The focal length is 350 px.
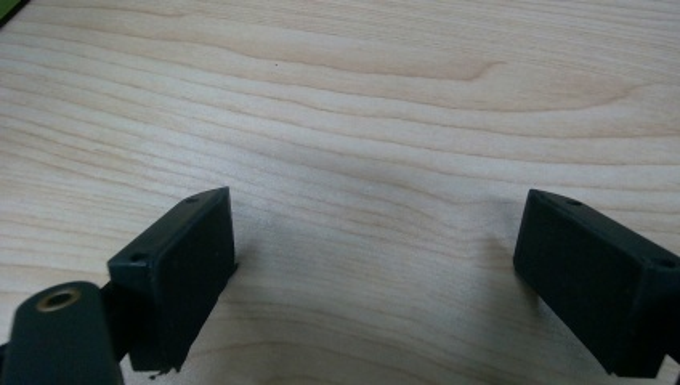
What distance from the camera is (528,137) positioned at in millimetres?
121

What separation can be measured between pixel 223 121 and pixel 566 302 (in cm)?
11.4

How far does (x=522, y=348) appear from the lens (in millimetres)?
90

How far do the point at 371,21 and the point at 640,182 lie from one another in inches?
4.55

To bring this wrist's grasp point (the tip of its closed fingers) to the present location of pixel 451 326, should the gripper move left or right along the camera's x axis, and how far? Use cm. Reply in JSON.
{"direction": "right", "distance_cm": 2.1}

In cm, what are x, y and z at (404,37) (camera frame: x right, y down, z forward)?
(2.7, -6.4, 14.4)

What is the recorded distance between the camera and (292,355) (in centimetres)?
8.9

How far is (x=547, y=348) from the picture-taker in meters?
0.089

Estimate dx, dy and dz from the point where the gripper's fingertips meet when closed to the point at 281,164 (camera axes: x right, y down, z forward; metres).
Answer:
(-0.028, -0.016, 0.004)

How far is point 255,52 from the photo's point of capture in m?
0.141

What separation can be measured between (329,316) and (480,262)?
0.150ft

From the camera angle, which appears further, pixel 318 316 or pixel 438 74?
pixel 438 74

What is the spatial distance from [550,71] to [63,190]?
0.180 meters

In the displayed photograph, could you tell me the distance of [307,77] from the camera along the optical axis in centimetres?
13.4

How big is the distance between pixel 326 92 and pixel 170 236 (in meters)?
0.084

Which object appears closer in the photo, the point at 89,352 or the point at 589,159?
the point at 89,352

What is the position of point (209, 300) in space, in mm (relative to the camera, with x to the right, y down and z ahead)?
(-29, 24, 77)

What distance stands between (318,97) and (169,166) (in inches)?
2.26

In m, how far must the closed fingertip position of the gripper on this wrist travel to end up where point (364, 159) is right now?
0.018

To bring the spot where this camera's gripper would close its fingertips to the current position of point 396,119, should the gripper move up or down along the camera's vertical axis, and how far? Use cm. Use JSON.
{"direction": "up", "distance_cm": 3.2}

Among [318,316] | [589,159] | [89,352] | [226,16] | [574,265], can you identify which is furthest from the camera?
[226,16]

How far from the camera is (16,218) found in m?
0.108

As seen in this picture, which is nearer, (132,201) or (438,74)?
(132,201)

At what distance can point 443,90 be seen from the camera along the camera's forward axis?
131 mm

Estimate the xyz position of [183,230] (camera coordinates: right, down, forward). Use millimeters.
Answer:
(-30, 7, 68)

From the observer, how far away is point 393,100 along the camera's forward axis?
129 millimetres

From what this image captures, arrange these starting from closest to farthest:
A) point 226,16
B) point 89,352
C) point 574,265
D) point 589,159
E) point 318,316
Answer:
1. point 89,352
2. point 574,265
3. point 318,316
4. point 589,159
5. point 226,16
